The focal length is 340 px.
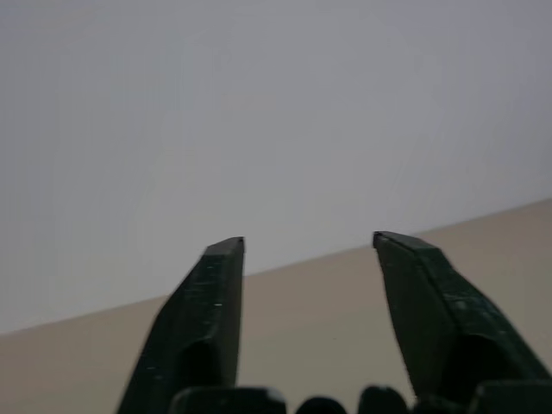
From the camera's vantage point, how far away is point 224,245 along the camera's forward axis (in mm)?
91

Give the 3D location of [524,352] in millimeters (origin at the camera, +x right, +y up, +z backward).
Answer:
(45, -26, -61)

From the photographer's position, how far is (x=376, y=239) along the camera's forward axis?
0.10 metres

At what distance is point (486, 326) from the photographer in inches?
2.48

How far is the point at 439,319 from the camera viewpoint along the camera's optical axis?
0.215ft

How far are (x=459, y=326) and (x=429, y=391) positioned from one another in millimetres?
20

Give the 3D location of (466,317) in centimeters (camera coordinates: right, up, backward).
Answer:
(3.6, -2.1, -6.4)

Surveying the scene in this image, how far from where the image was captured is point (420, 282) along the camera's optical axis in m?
0.07

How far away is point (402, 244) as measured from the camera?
8.5 cm

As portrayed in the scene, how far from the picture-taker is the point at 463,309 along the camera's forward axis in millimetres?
65

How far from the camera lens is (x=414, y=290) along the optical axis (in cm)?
7.6

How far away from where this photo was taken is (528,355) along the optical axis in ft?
0.20

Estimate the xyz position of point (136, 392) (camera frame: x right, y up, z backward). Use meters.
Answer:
(-0.026, -0.034, -0.062)
